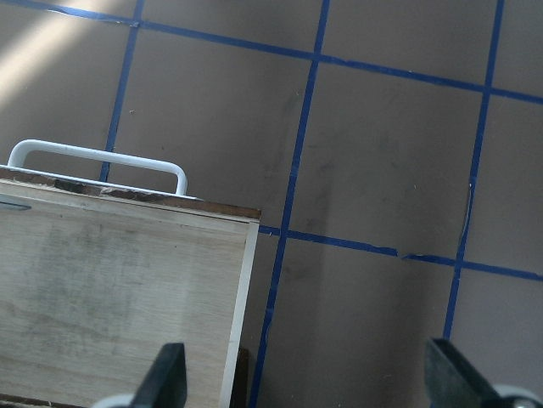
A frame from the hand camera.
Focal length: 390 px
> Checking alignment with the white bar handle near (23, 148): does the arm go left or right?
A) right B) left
B
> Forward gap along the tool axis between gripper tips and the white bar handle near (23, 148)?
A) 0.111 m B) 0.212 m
B
